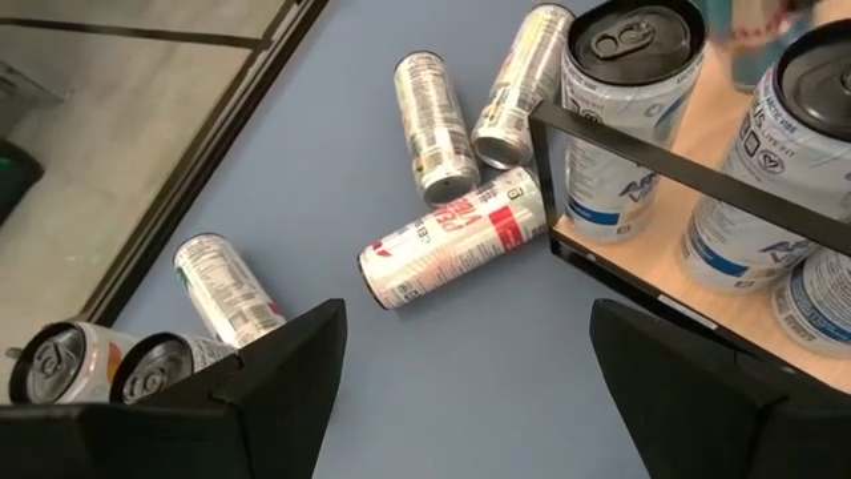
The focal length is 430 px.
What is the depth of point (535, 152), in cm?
24.0
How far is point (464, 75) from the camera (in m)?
0.465
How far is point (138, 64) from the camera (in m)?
2.385
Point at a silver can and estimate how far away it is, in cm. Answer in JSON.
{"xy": [492, 220], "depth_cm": 33.1}
